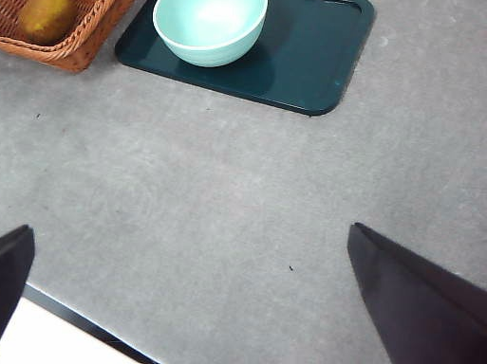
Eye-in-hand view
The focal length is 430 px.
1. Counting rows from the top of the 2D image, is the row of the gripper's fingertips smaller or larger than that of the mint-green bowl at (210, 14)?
The row number is larger for the gripper's fingertips.
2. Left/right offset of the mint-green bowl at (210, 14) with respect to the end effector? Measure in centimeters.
Estimate: 2.2 cm to the right.
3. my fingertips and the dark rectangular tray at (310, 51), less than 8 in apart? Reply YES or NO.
NO
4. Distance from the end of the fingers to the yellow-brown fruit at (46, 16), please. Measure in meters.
About 0.439 m from the yellow-brown fruit at (46, 16).
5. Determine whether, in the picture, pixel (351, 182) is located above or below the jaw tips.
Pixel (351, 182) appears above the jaw tips in the picture.
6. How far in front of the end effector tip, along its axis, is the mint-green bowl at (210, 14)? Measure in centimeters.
That'd be 40.8 cm.
